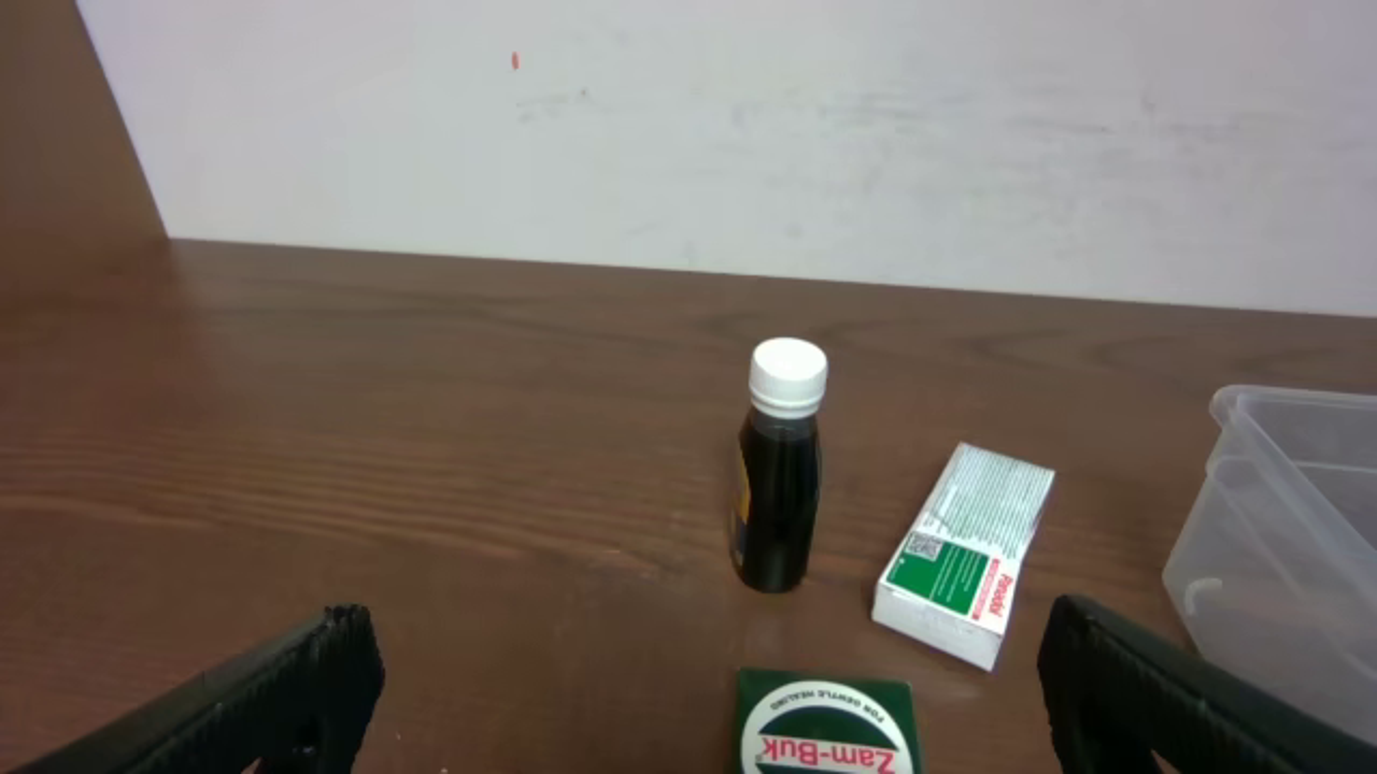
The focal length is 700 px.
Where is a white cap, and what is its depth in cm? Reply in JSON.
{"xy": [786, 362], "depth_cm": 26.6}
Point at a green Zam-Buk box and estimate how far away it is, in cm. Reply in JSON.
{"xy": [820, 723], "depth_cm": 23.6}
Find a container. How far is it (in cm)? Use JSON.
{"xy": [1270, 577], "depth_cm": 25.2}
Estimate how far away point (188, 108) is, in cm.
58.6
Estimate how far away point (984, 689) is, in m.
0.276
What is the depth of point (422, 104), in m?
0.564
